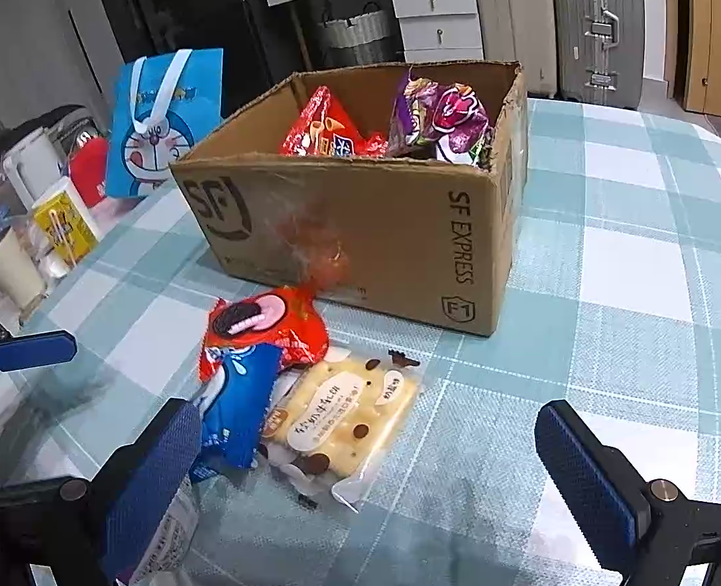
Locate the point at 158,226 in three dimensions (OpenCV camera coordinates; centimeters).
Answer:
(-23.8, -7.8, 43.2)

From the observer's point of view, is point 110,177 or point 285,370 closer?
point 285,370

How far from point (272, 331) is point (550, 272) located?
0.607ft

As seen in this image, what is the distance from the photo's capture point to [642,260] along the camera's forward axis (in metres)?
0.243

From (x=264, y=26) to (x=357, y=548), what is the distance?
2.620 metres

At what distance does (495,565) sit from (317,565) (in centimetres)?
8.1

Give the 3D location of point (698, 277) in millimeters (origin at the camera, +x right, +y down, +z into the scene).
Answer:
(244, -11, 219)

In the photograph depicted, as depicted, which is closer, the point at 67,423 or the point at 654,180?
the point at 67,423

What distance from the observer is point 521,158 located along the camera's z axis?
9.73 inches

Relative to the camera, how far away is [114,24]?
2284mm

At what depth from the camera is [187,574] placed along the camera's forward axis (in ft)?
0.526

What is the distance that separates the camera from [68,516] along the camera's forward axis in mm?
52

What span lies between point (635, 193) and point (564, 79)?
5.786 ft

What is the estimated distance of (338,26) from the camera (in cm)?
191.2

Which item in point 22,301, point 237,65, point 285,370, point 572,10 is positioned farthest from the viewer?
point 237,65

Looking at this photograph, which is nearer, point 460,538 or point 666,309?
point 460,538

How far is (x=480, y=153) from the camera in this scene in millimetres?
196

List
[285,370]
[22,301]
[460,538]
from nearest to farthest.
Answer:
1. [460,538]
2. [285,370]
3. [22,301]

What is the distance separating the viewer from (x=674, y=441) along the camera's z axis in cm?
15.5

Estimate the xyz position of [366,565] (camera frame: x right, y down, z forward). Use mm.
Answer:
(2, 124, 155)

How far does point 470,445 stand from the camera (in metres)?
0.188

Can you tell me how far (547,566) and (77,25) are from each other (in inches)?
164.22

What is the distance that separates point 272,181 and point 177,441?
15.6 centimetres
